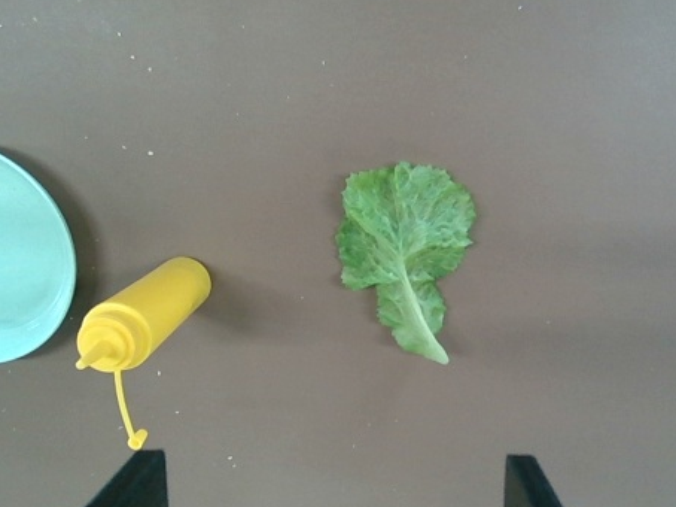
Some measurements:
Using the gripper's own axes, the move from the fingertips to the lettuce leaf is 3.6 centimetres right, 3.1 centimetres up and 31.9 centimetres forward.
